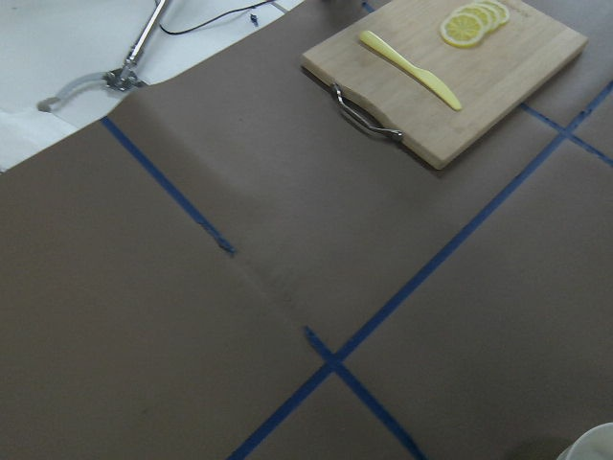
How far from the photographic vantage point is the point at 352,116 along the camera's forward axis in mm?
548

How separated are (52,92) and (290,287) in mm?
561

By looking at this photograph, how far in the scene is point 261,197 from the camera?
0.486 metres

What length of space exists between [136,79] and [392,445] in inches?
26.71

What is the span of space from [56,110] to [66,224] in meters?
0.335

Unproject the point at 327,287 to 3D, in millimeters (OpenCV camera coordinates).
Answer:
(20, 53, 438)

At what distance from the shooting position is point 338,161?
515mm

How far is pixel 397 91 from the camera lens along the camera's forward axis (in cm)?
55.4

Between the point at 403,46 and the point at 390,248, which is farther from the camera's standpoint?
the point at 403,46

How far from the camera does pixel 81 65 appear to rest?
756 millimetres

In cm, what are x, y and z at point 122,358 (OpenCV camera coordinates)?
(-16.4, 11.2, 39.6)

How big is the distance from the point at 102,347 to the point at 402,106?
1.377 feet

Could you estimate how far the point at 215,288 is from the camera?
0.432m

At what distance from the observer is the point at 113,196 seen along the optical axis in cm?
48.0

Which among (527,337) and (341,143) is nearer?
(527,337)

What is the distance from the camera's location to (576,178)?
1.696ft

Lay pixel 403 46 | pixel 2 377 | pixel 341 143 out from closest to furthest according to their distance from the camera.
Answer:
pixel 2 377
pixel 341 143
pixel 403 46

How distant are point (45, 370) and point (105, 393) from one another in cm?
6.0

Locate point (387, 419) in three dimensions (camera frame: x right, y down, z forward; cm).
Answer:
(6.9, 15.9, 38.1)

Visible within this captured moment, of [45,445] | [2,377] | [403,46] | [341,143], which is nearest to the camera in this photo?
[45,445]

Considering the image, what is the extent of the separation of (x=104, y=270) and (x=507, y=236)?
41.4 centimetres

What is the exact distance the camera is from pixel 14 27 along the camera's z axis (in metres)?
0.808

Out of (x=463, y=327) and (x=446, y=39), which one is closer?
(x=463, y=327)
